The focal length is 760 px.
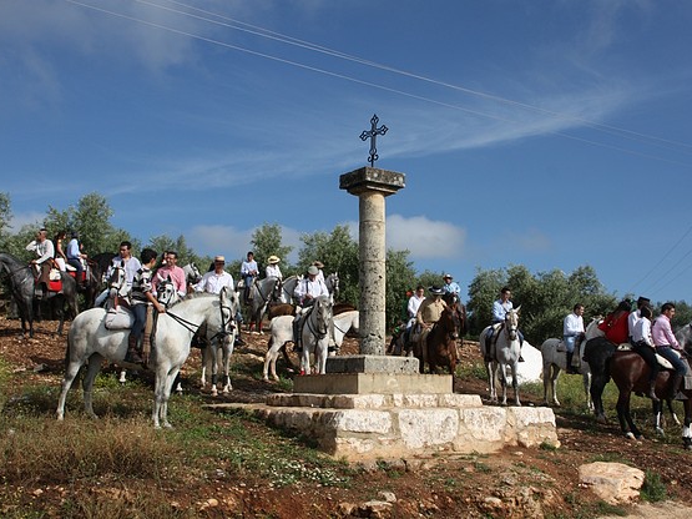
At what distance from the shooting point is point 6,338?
19177mm

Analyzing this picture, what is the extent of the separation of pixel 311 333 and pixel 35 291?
7.79 metres

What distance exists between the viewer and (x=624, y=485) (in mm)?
11588

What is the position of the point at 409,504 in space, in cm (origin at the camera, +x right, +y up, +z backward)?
(79, -303, -937)

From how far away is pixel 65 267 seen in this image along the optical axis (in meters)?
20.9

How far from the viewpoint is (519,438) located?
12.7 m

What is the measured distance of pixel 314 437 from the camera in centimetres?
1105

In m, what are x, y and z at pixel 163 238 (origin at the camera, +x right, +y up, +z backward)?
(-10.62, 1.20, -44.55)

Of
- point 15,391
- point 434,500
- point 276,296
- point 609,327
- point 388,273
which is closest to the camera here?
point 434,500

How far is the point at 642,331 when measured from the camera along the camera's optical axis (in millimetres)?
16072

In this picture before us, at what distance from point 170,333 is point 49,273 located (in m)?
9.49

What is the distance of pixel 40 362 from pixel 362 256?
26.5 ft

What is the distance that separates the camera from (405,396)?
39.8ft

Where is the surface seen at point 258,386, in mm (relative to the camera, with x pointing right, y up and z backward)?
(-2021, -2933, -17631)

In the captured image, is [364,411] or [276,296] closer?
[364,411]

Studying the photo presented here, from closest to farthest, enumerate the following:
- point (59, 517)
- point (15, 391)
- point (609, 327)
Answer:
1. point (59, 517)
2. point (15, 391)
3. point (609, 327)

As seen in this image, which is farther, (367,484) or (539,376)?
(539,376)

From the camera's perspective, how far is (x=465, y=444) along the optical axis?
38.9ft

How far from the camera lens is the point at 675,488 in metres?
12.3

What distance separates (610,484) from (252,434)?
549 centimetres

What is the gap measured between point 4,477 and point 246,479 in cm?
267

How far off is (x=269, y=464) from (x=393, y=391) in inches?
123
